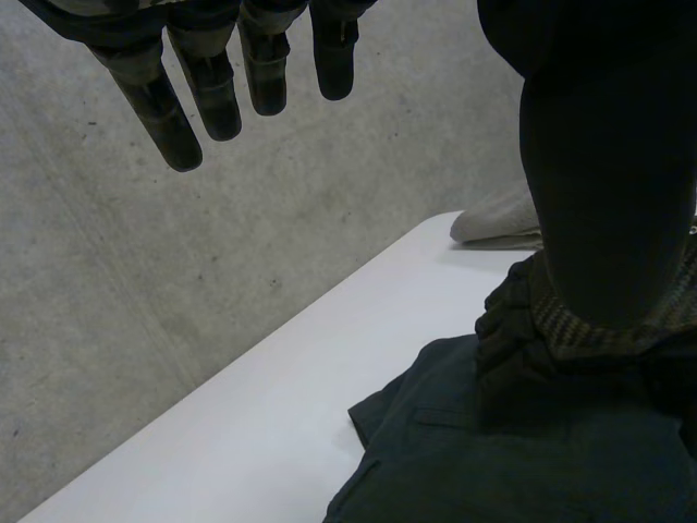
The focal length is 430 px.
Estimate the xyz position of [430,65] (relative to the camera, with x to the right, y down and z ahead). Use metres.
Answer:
(0.199, -0.489, 1.044)

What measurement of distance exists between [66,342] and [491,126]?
1113 millimetres

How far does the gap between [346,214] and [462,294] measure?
372 millimetres

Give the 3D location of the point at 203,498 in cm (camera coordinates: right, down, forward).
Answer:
(-14.6, 23.2, 42.2)

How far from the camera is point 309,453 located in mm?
415

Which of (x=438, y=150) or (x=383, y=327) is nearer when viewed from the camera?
(x=383, y=327)

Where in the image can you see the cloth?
[469,459]

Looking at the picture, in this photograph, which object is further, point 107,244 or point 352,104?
point 352,104

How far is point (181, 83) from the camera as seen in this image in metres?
0.686

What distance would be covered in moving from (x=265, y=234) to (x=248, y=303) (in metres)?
0.127

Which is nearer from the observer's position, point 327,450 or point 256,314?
point 327,450

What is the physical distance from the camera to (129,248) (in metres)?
0.640

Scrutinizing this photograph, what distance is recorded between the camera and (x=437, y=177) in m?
1.055

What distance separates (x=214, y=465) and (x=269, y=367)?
189 millimetres

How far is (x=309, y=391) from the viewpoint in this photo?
0.523m

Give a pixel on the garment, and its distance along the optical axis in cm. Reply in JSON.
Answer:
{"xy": [494, 222], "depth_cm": 64.8}

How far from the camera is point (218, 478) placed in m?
0.440

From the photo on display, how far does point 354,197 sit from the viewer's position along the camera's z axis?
35.38 inches

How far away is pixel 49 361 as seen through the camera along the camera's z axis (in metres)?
0.578
